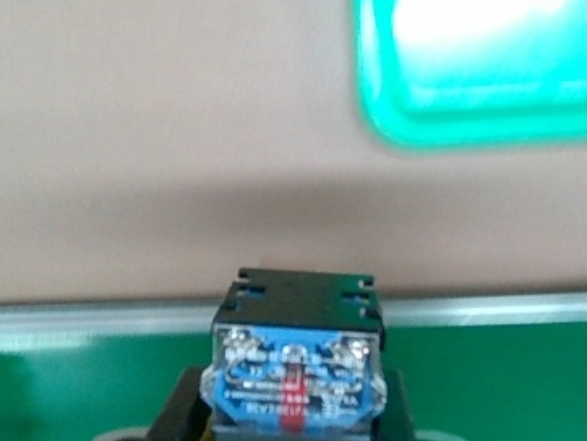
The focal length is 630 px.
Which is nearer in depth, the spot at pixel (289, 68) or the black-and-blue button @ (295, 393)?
the black-and-blue button @ (295, 393)
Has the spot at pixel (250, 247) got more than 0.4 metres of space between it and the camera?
no
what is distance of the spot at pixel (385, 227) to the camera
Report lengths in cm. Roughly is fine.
about 33 centimetres
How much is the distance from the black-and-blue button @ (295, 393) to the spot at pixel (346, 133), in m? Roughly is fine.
about 0.21 metres
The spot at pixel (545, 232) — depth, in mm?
about 318 millimetres
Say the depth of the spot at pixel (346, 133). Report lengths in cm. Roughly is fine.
about 32 centimetres
